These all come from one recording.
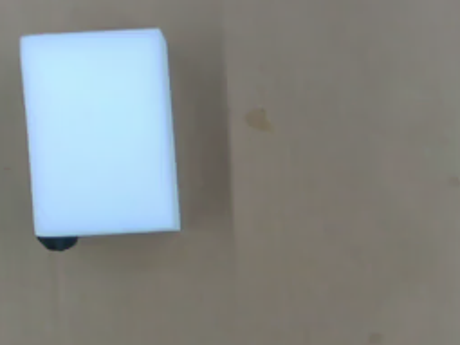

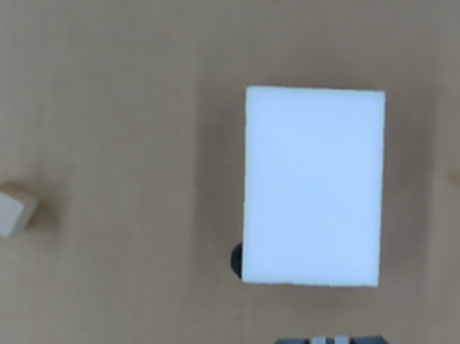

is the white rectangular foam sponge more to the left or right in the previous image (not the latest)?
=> Left
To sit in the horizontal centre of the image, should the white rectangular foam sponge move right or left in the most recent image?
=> Left
